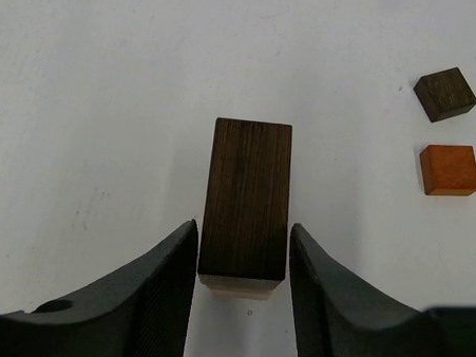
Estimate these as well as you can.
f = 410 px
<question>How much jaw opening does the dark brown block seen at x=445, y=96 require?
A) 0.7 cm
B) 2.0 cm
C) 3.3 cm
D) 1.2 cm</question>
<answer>C</answer>
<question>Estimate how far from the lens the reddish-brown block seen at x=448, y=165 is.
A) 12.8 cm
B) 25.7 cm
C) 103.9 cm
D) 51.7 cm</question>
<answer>B</answer>
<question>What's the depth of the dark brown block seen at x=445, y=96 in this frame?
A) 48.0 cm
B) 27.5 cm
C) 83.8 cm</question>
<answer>B</answer>
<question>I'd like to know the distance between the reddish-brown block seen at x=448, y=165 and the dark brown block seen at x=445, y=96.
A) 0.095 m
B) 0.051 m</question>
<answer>B</answer>
